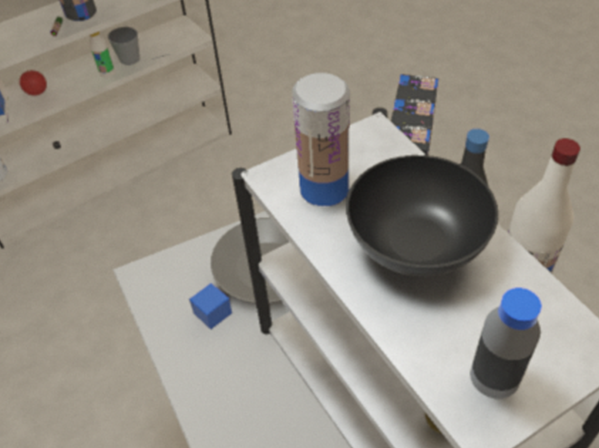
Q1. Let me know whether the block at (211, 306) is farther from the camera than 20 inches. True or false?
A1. True.

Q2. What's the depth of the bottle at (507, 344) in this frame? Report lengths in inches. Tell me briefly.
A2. 19.6 inches.

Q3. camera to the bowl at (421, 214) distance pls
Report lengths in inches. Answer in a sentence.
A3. Its depth is about 27.4 inches.

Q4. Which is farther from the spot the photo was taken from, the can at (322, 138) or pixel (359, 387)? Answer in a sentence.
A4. Pixel (359, 387) is further away.

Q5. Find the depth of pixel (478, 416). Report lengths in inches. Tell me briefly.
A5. About 21.6 inches from the camera.

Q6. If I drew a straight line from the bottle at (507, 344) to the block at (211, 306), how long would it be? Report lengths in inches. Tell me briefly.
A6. Close to 21.8 inches.

